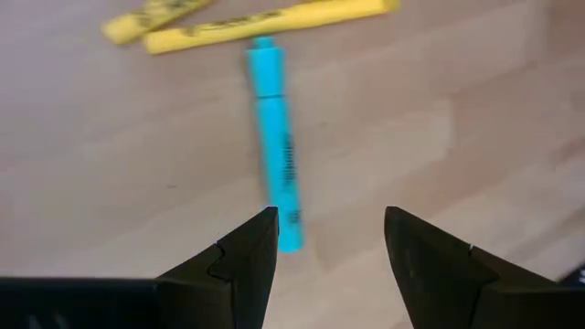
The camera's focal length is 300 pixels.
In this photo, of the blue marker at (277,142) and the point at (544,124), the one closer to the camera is the blue marker at (277,142).
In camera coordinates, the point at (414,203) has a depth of 23 centimeters.
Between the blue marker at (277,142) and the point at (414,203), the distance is 13 centimeters.
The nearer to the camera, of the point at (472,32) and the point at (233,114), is the point at (233,114).
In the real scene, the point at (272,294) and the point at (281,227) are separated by 6 centimeters, point to point.
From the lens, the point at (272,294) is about 21 centimeters away.
